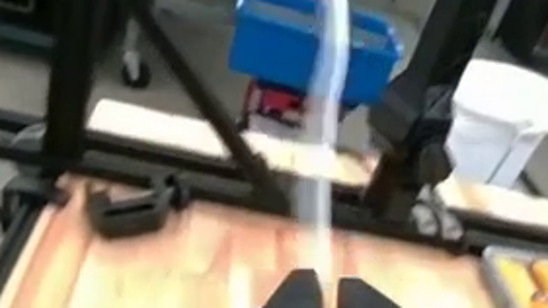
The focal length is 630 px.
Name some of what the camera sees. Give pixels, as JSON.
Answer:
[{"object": "cord", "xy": [314, 131]}]

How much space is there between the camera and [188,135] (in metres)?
0.777

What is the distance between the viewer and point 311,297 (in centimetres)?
9.1

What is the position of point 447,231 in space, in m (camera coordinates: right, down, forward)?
(0.195, 0.087, 0.707)

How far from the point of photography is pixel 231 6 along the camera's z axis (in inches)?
106.70

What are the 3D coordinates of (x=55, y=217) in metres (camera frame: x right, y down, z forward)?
(-0.204, 0.060, 0.585)

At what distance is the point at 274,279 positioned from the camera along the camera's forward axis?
59.2 centimetres

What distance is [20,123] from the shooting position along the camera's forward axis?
0.673 meters

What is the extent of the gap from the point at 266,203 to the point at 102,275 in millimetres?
204

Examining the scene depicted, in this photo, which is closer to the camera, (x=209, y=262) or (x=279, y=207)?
(x=209, y=262)

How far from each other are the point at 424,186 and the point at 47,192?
1.323 feet

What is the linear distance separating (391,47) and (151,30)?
62.30 inches

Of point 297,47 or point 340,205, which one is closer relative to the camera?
point 340,205

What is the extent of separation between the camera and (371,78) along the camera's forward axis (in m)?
2.029

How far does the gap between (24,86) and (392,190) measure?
1924 millimetres

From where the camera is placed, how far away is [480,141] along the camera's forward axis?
172.5 centimetres

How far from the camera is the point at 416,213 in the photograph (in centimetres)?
71.7

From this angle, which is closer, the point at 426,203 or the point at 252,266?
the point at 252,266
